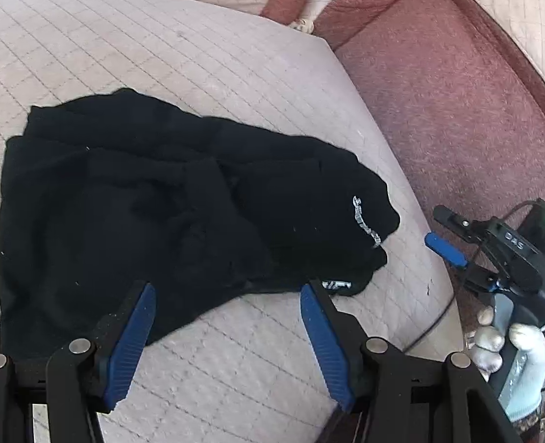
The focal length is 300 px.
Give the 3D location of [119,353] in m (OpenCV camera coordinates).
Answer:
(-0.040, 0.037, 0.069)

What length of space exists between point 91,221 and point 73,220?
1.4cm

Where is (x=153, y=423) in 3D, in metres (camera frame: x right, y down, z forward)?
(-0.074, 0.140, 0.160)

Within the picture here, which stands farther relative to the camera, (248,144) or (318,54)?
(318,54)

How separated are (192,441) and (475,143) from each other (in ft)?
2.018

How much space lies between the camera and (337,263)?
0.916 ft

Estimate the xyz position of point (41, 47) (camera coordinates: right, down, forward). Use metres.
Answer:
(-0.251, -0.196, 0.220)

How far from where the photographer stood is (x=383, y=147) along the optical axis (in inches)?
20.62

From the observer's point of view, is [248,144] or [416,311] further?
[416,311]

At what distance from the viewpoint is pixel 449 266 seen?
1.608 feet

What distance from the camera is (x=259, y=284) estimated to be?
235 millimetres

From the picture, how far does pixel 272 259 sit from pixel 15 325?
0.198 metres

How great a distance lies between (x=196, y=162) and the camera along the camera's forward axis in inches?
9.43

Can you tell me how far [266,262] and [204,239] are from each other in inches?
2.05

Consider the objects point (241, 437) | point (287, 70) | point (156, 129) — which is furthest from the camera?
point (287, 70)

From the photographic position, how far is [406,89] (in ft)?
1.879

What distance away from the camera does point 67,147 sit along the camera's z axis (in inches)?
7.41

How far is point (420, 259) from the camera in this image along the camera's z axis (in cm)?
42.6

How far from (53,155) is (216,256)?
14.7 cm

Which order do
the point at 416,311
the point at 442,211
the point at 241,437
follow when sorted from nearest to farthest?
the point at 241,437 → the point at 442,211 → the point at 416,311

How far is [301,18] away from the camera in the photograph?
1.959ft

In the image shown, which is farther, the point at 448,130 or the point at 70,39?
the point at 448,130

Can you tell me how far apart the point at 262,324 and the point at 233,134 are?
179 millimetres
